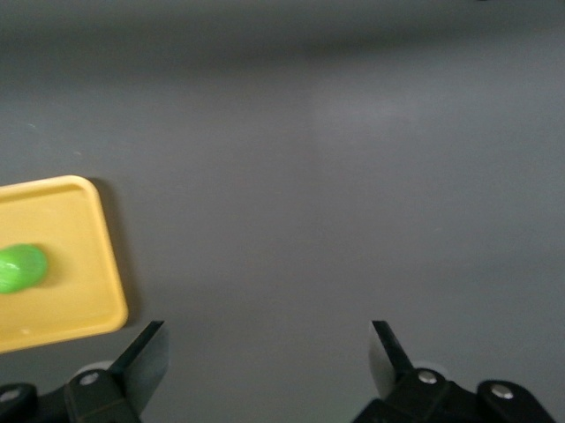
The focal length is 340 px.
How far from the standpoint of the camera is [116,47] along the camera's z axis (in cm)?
54.2

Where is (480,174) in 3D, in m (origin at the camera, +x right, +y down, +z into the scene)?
(0.344, -0.068, 0.596)

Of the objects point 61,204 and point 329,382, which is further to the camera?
point 329,382

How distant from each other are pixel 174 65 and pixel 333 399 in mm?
653

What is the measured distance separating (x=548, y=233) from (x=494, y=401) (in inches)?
26.57

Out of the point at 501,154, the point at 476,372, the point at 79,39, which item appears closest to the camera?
the point at 79,39

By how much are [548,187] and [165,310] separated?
28.18 inches

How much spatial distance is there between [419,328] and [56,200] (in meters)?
0.675

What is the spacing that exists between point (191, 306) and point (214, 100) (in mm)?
354

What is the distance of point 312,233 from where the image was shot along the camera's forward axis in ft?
1.949

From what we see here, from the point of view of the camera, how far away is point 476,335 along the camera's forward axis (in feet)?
2.077

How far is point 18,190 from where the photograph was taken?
0.538 metres

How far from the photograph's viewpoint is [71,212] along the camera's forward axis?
1.864 feet

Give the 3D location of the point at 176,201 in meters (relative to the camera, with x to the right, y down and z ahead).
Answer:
(-0.183, -0.019, 0.576)

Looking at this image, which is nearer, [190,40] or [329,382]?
[190,40]

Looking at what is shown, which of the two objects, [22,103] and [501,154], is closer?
[22,103]

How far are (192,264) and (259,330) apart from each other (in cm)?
16.7

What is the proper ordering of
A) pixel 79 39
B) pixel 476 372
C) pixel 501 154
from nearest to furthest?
pixel 79 39
pixel 501 154
pixel 476 372

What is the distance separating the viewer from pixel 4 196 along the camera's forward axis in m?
0.545

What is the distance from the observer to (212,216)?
22.90 inches

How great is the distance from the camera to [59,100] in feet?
1.794

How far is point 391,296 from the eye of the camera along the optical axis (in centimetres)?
61.5

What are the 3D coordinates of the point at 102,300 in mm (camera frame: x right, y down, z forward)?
(-316, 152, 588)
